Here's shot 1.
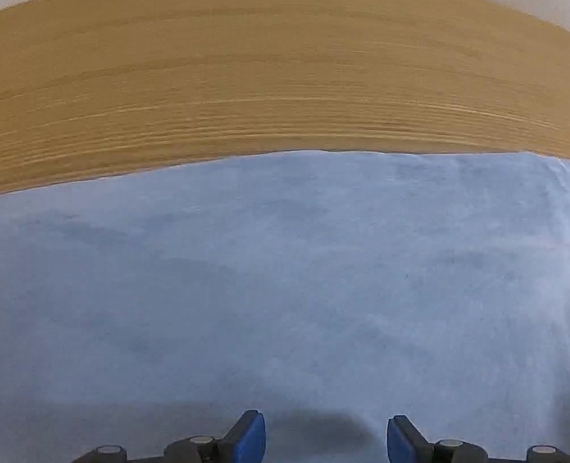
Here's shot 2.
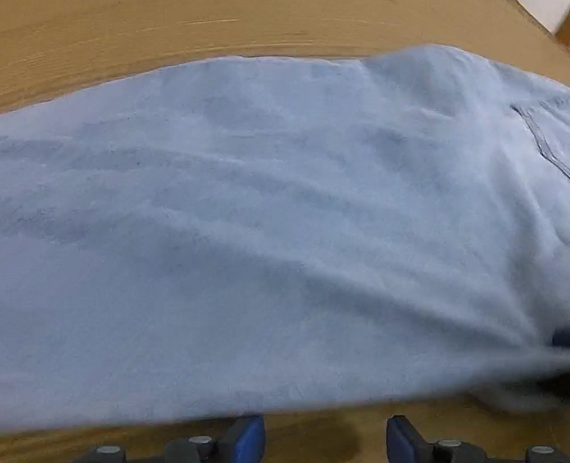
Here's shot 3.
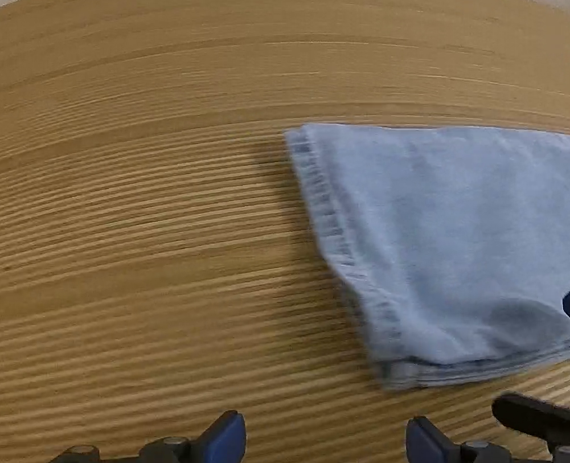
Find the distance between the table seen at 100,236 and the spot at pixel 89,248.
roughly 1.0 cm
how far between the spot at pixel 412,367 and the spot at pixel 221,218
roughly 13.3 cm
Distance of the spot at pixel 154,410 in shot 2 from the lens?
roughly 13.8 cm
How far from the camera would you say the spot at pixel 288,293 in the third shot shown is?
roughly 21.9 cm
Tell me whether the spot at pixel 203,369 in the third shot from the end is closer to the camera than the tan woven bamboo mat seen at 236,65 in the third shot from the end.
yep
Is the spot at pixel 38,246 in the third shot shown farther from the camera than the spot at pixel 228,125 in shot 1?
nope
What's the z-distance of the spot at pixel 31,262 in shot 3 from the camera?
roughly 21.8 cm
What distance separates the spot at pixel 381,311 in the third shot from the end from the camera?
roughly 18.8 cm
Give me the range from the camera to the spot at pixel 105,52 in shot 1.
roughly 33.3 cm
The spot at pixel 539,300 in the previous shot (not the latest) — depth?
roughly 18.9 cm
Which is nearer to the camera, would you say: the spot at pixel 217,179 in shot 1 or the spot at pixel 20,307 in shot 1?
the spot at pixel 20,307 in shot 1
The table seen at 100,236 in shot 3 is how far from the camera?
roughly 23.0 cm
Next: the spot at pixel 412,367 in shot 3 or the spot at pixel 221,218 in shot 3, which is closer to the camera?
the spot at pixel 412,367 in shot 3
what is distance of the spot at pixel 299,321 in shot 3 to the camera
roughly 21.1 cm
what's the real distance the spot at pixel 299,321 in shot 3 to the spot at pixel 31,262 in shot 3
roughly 16.2 cm
